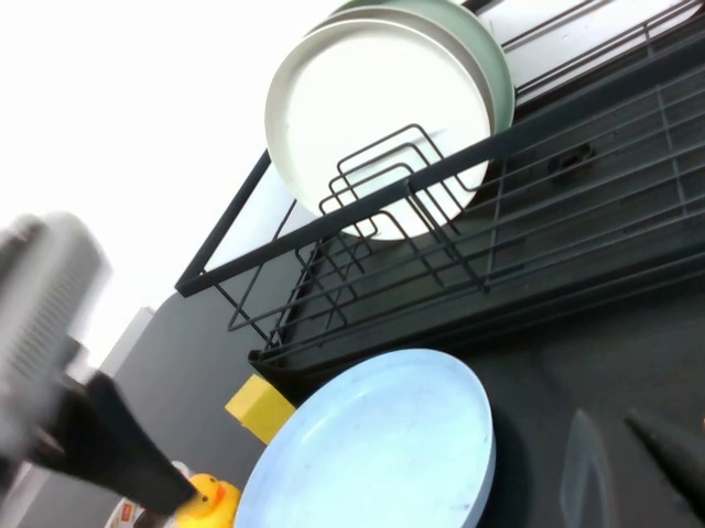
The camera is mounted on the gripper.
Give me the direct distance from the spot at x=275, y=298 to the yellow duck @ x=208, y=499.
A: 25 centimetres B: 13 centimetres
A
ok so the yellow block @ x=259, y=405 and the spot at x=523, y=435, which one is further away from the camera in this shot
A: the spot at x=523, y=435 B: the yellow block @ x=259, y=405
B
Please determine whether the spot at x=275, y=298 is closer to the camera than the light-blue plate @ x=375, y=451.
A: No B: Yes
A
